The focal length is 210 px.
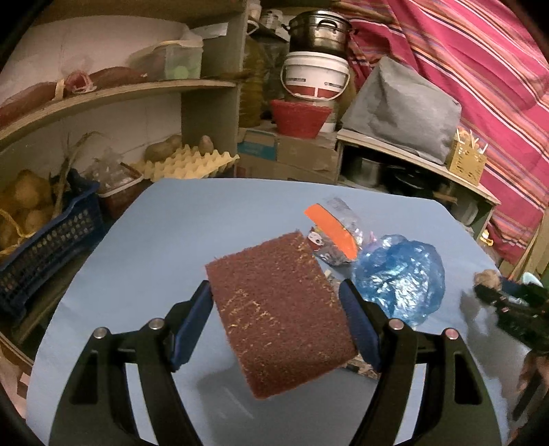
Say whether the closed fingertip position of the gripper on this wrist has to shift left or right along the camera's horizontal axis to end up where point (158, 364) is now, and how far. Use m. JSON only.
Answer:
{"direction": "left", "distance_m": 0.037}

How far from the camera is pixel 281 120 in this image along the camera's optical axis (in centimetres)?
69.1

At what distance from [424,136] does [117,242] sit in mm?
976

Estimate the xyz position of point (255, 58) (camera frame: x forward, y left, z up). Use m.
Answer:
(0.668, 0.080, 0.688)

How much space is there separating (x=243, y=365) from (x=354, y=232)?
0.593ft

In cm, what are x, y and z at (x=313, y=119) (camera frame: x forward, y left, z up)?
(67.1, -13.4, 37.2)

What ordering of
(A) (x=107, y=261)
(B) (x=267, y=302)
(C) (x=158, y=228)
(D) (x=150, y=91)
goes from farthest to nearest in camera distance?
(D) (x=150, y=91) > (C) (x=158, y=228) > (A) (x=107, y=261) > (B) (x=267, y=302)

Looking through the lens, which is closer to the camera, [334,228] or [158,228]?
[334,228]

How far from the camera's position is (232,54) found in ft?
1.724

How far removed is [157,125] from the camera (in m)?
0.624

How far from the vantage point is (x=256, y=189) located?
389mm

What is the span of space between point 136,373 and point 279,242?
17.0cm

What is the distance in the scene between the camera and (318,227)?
0.798 ft

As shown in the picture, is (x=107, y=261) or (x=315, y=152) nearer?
(x=107, y=261)

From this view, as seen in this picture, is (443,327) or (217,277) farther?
(443,327)

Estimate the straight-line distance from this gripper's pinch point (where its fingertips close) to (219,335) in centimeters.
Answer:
9.0

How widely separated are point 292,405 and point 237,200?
307 mm

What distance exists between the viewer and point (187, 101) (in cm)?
67.8

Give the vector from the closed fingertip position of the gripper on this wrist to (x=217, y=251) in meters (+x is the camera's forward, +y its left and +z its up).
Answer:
(0.126, 0.073, 0.002)

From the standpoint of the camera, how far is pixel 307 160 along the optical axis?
66.2 cm

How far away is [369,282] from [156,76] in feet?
2.048

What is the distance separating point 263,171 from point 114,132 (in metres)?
0.539

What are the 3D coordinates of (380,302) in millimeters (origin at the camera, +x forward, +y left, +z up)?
(152, -88, -64)

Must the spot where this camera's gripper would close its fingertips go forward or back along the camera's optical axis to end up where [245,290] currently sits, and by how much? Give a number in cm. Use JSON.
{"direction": "back", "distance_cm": 2.3}

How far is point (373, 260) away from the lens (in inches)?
7.15

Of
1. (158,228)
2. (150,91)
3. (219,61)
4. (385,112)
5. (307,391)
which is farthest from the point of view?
(385,112)

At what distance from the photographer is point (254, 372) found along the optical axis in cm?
7.9
